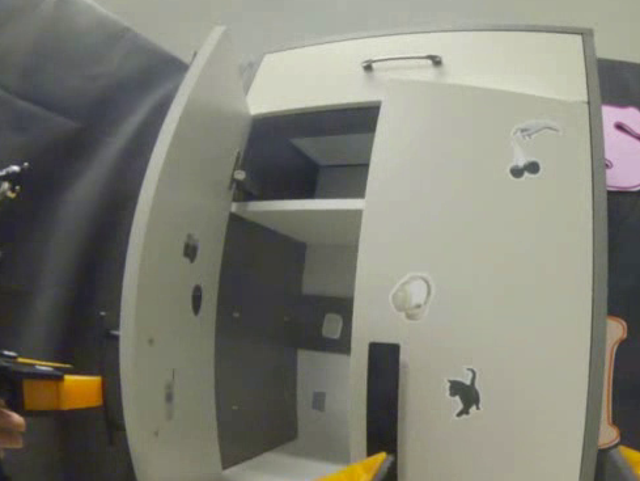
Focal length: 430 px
Measured from the camera, point 360,60 is 57.7 cm away.
Straight-line distance, point 377,32 to point 329,104: 16.7 cm.
Between point 258,195 and point 403,338, the object deeper in the scene is point 258,195.
As far as I can tell, point 377,32 is 59.2 cm from the camera.
Seen from the camera, point 461,330 lies at a depth of 40.6 cm.
In this image, the depth of point 376,434 is roughly 39.7 cm.
